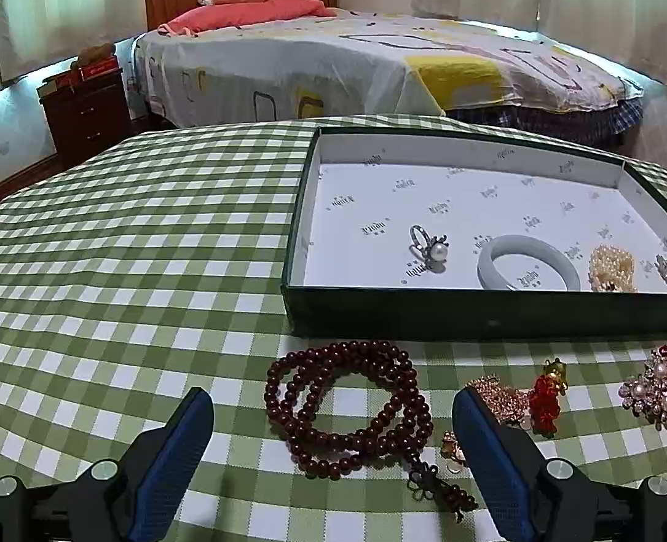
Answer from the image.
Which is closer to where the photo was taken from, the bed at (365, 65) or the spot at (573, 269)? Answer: The closer one is the spot at (573, 269).
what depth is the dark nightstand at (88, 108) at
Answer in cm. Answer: 154.1 cm from the camera.
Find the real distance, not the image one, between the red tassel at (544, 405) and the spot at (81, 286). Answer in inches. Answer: It comes to 11.3 in.
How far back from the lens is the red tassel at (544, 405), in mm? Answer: That's 142 mm.
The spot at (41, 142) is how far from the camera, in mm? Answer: It's 1695 mm away.
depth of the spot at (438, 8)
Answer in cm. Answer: Depth: 168.3 cm.
